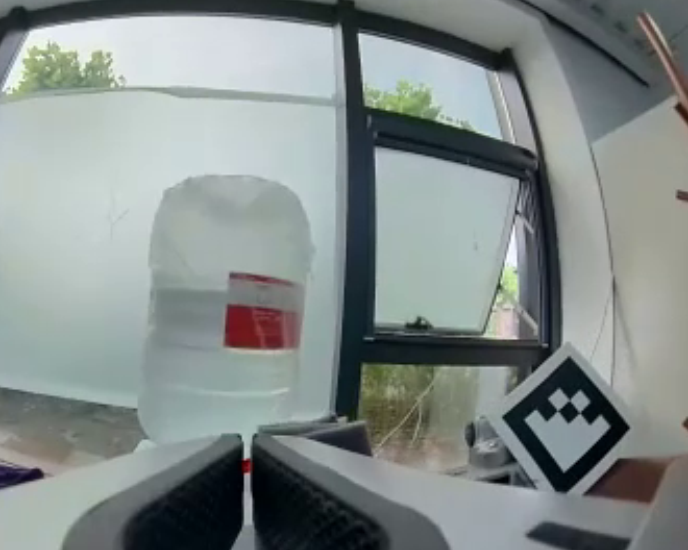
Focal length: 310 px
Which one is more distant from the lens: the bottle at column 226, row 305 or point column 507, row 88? point column 507, row 88
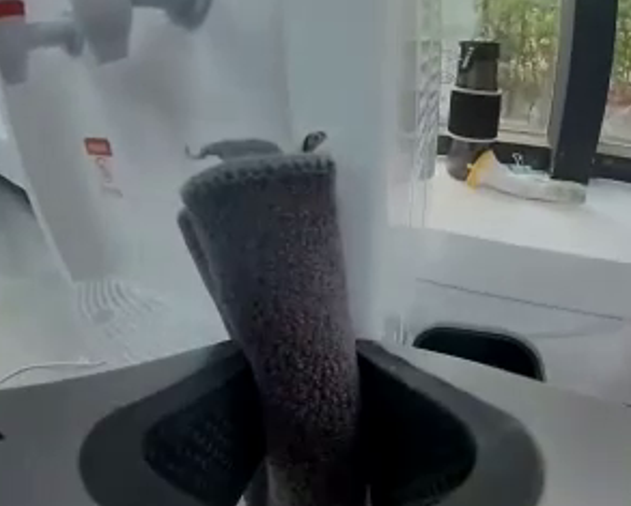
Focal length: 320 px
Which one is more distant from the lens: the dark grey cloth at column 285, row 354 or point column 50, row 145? point column 50, row 145
